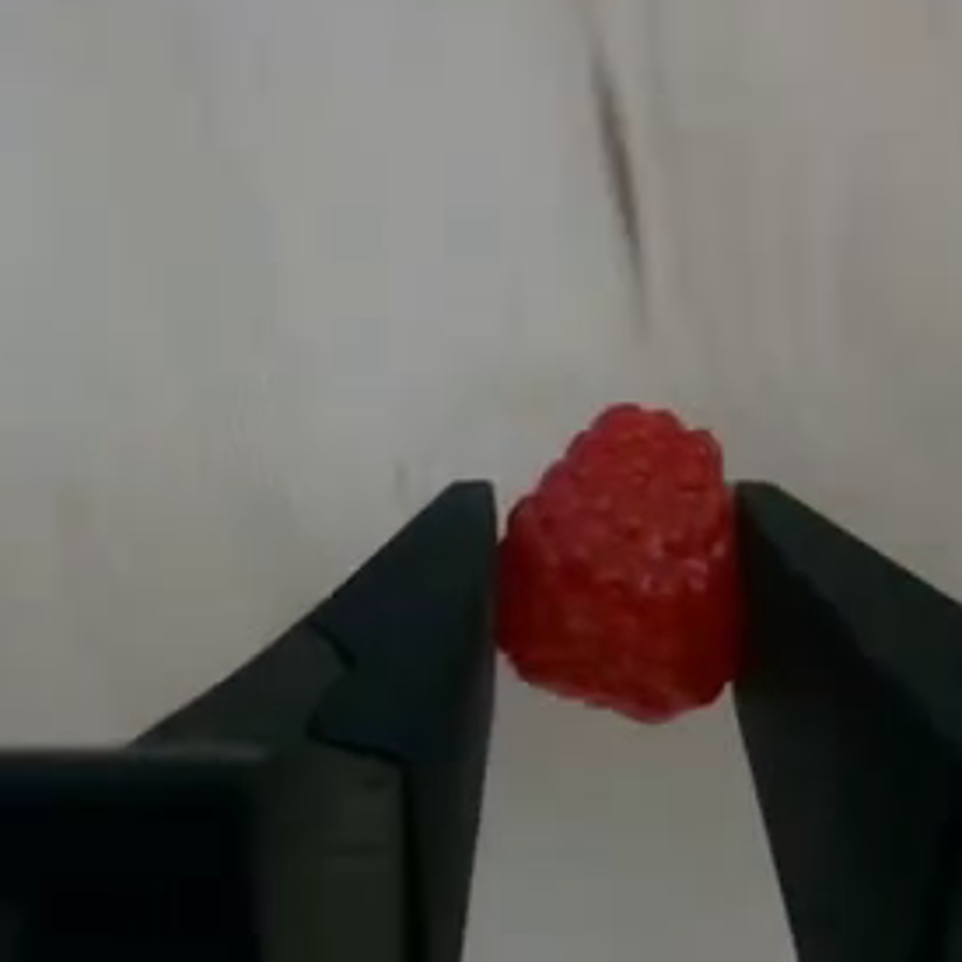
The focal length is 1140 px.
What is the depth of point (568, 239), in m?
0.141
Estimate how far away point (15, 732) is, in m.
0.143
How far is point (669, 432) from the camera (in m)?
0.097
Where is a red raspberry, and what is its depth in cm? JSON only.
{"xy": [620, 557], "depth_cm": 8.7}
